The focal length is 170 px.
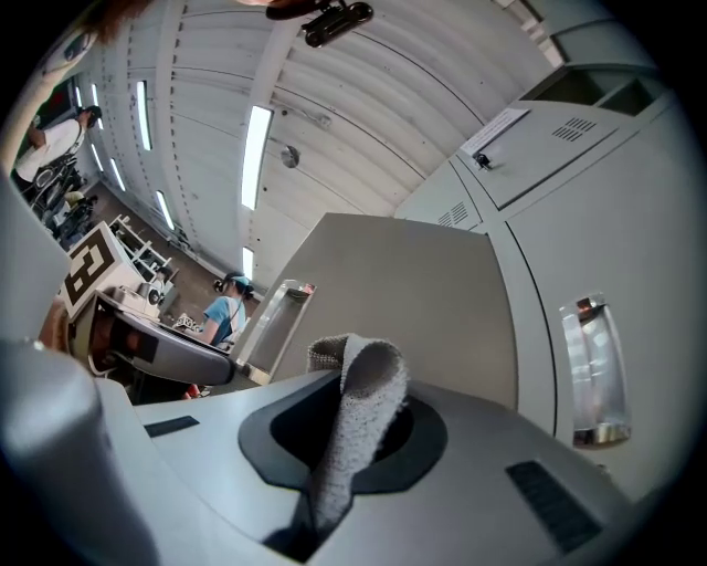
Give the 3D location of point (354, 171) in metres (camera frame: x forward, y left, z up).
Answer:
(1.560, -0.038, 1.207)

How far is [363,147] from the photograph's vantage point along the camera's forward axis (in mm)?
1339

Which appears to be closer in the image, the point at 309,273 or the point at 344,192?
the point at 309,273

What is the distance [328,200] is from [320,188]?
17.4cm

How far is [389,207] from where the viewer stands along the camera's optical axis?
1.78 m

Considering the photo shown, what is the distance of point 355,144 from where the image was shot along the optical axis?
4.368ft

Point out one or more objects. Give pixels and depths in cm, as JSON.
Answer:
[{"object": "cloth", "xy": [359, 409], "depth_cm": 8.1}, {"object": "door", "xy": [409, 289], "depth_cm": 15.7}]

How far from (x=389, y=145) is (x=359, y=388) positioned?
6.063 ft

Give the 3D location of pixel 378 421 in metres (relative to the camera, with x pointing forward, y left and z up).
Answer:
(0.072, -0.014, -0.070)

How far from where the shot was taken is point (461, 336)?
12.3cm

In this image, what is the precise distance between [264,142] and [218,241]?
314.2cm

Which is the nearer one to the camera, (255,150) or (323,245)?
(323,245)

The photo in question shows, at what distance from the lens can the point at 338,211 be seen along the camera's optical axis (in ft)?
6.55

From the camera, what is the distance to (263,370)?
12.3cm

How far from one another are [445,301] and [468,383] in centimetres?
7.4

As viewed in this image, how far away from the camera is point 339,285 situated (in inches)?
6.66

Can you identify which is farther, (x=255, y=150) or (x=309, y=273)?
(x=255, y=150)

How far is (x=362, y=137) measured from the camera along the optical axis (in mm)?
1268
